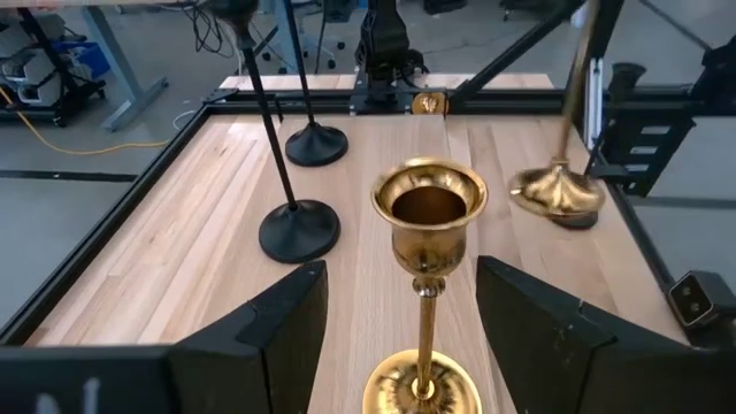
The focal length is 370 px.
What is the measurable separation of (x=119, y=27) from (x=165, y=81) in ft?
6.112

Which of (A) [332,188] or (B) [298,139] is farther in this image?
(B) [298,139]

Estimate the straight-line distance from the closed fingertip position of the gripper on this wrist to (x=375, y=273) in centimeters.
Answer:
17.9

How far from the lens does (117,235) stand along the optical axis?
1.789 ft

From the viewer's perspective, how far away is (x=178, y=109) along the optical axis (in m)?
2.738

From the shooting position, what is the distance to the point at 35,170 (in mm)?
2271

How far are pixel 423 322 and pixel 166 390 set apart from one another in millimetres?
122

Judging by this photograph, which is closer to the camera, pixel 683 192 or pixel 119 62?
pixel 683 192

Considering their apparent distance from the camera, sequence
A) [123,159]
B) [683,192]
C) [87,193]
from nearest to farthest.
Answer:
1. [683,192]
2. [87,193]
3. [123,159]

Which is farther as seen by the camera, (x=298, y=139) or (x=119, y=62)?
(x=119, y=62)

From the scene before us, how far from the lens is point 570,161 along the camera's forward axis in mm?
611

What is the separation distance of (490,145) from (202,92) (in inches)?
112.31

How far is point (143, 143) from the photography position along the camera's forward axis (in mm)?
2434

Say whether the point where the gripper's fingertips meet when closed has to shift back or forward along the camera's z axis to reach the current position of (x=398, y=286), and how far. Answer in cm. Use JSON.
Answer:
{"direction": "forward", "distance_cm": 16.6}

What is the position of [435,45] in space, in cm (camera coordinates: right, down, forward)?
(58.1, -149.4, 335.8)

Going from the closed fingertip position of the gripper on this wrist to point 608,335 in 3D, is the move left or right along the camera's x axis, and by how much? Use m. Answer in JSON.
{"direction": "right", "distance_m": 0.030}

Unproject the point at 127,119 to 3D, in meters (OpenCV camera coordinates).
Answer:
(-1.765, -0.662, 2.668)

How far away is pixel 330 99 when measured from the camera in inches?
30.88

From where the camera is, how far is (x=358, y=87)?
0.774 meters

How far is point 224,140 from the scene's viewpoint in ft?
2.354

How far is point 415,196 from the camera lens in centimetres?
11.7

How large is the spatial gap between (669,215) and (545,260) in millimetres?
1613

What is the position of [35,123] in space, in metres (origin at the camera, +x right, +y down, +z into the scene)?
(-2.419, -0.626, 2.654)

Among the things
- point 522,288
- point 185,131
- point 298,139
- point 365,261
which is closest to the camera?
point 522,288

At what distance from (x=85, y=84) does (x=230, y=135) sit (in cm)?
298.1

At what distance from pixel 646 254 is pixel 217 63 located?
141.53 inches

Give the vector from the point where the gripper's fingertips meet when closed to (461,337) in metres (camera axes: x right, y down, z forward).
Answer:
(0.050, 0.065, 0.135)
